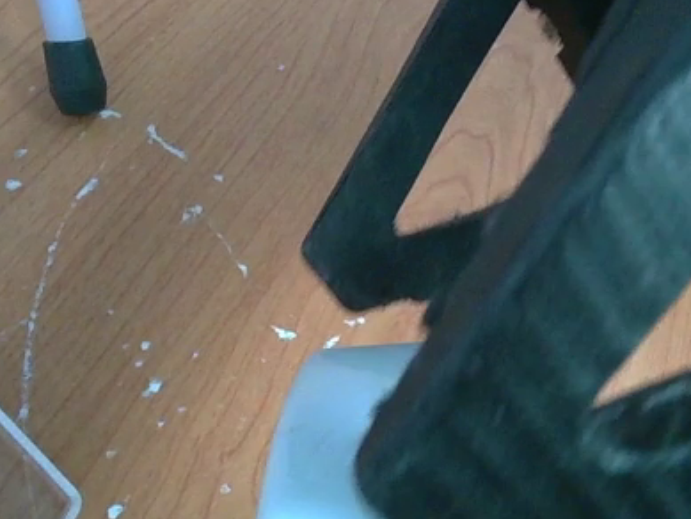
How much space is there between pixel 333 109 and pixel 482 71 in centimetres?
8.1

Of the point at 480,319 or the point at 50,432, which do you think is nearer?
the point at 480,319

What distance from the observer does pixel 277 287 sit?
0.870ft

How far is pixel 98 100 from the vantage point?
0.274 m

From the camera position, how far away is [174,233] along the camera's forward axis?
26.7 cm

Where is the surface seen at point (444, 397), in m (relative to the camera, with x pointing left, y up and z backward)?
(-0.007, -0.009, -0.045)

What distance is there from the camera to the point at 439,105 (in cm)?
11.2

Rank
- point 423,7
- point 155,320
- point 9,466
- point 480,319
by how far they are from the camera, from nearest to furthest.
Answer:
1. point 480,319
2. point 9,466
3. point 155,320
4. point 423,7

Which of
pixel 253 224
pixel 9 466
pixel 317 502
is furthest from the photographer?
pixel 253 224

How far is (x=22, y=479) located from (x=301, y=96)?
7.20 inches

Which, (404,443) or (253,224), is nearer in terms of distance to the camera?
(404,443)

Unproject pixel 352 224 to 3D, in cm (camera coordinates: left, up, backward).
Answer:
(-0.1, 0.5, -11.4)

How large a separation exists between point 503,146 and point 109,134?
0.549 feet

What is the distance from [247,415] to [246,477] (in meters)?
0.021

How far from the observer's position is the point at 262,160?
0.290 metres

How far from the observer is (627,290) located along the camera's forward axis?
0.137ft

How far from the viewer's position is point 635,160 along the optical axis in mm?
39

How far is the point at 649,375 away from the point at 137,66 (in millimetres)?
247

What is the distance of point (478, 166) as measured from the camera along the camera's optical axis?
31.1 cm

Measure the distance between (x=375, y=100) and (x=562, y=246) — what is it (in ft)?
0.932

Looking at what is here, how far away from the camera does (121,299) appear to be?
25.2cm

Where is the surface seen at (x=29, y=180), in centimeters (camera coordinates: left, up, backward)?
(11.3, 2.8, -26.6)

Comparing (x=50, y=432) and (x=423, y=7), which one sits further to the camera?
(x=423, y=7)
